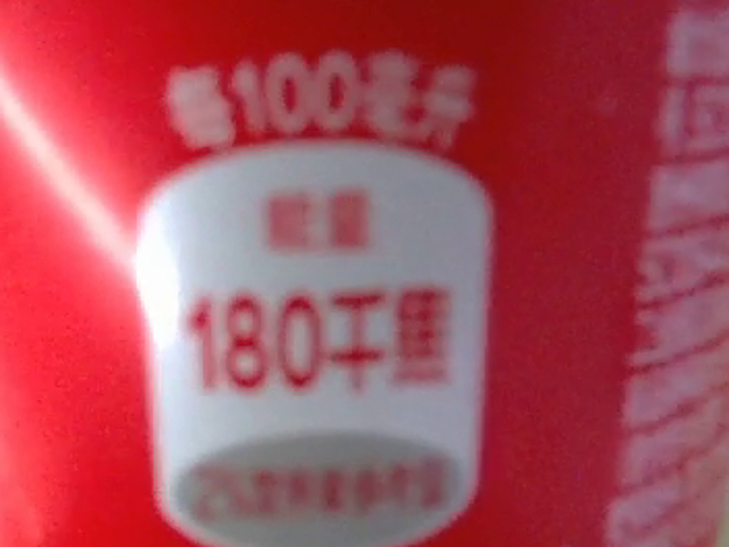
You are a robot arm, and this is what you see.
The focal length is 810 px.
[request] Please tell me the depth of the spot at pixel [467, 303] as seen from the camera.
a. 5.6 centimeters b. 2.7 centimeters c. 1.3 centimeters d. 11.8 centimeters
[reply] a
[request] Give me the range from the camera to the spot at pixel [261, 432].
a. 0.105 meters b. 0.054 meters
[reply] b
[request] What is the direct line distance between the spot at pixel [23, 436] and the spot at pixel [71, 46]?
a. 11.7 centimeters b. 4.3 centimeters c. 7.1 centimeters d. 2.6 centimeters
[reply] d
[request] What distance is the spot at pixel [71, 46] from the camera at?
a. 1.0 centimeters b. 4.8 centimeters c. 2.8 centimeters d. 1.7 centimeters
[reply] b
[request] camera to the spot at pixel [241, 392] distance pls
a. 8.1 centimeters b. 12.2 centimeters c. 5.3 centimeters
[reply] c
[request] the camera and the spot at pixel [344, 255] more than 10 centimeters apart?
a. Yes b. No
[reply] b
